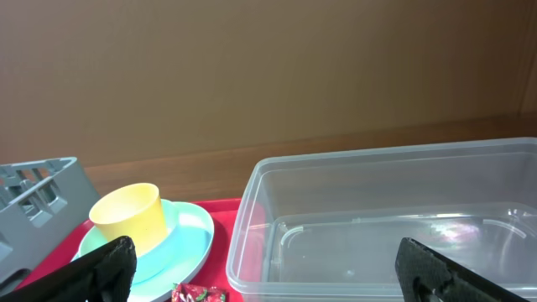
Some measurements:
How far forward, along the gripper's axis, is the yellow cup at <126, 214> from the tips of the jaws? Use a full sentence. The remaining forward travel before the fingers are even with the yellow cup at <126, 214> is 0.181 meters.
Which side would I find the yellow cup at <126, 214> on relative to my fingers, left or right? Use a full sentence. With the gripper as reference, the yellow cup at <126, 214> sits to the left.
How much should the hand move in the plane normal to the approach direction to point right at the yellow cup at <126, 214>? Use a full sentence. In the tool frame, pointing the fingers straight at the yellow cup at <126, 214> calls for a shift of 0.162 meters left and 0.126 meters down.
